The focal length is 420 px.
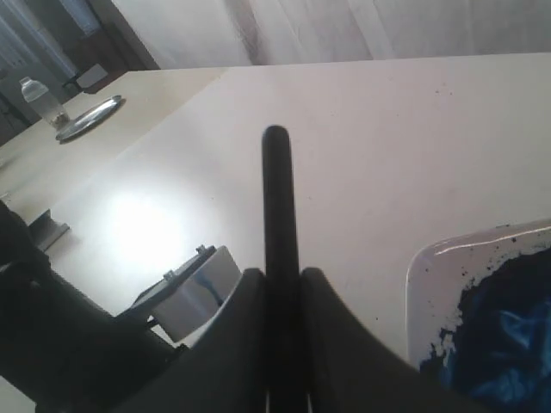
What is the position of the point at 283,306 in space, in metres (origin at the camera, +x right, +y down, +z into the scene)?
(0.002, 0.029, 0.104)

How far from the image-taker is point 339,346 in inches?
3.04

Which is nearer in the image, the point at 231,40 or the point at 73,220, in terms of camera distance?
the point at 73,220

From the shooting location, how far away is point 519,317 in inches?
9.99

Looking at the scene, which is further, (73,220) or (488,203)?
(73,220)

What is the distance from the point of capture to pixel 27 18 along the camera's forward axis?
11.106 feet

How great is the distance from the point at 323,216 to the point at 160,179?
399mm

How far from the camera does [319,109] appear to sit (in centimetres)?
63.4

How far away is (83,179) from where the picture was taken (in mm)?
980

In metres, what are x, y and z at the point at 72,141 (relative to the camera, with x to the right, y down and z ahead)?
(-0.645, -0.149, 1.365)

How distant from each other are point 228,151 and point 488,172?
0.41 meters

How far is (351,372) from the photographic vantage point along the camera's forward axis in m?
0.07

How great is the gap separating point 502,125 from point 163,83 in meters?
1.14

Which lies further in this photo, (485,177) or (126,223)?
(126,223)

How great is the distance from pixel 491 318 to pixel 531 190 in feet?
0.41

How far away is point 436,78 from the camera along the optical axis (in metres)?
0.53

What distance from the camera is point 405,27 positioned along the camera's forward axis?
0.72 meters

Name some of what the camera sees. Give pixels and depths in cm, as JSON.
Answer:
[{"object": "brush handle", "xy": [277, 190], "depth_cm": 11.7}, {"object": "bottle", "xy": [39, 98], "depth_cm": 156.1}, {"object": "metal plate", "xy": [87, 116], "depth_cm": 151.3}]
